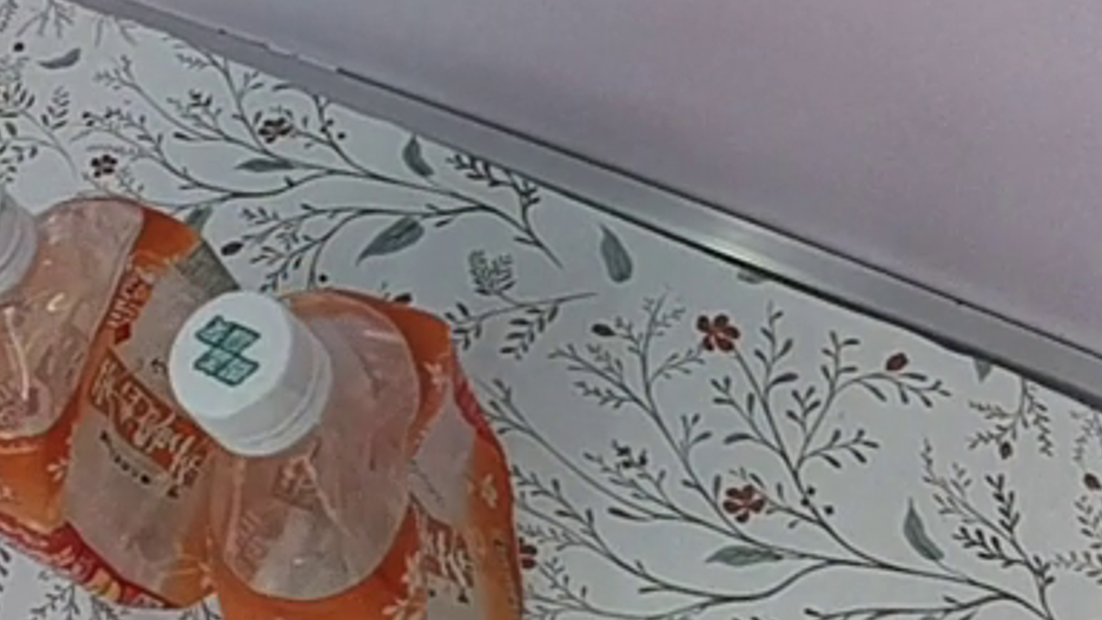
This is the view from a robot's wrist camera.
width of the white cap seen at [251, 374]: 1.4 in
d(the bottle seen at [73, 457], the white cap seen at [251, 374]): 4.2 in
sensor-to-bottle seen at [73, 457] distance: 9.8 in
